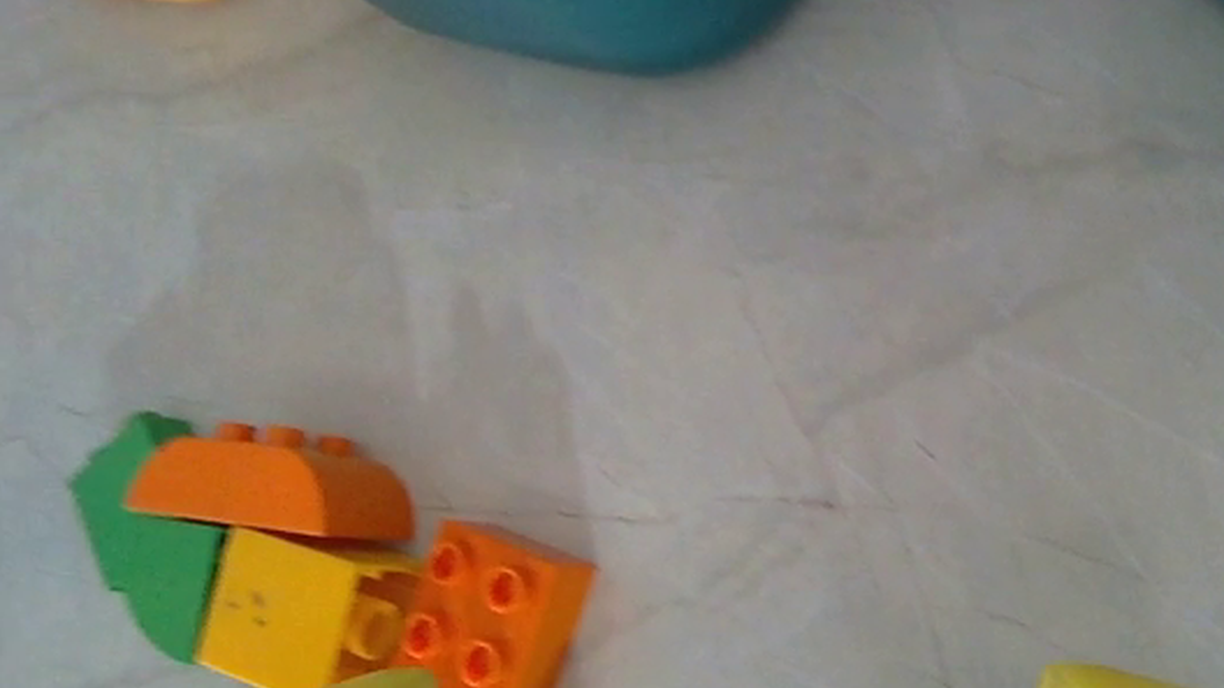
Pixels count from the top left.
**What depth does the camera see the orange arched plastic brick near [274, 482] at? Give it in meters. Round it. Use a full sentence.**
Relative to the camera, the orange arched plastic brick near [274, 482] sits at a depth of 0.21 meters.

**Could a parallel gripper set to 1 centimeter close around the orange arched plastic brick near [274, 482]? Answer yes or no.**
No.

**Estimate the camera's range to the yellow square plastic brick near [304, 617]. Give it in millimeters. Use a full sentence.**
In camera coordinates, the yellow square plastic brick near [304, 617] has a depth of 196 millimeters.

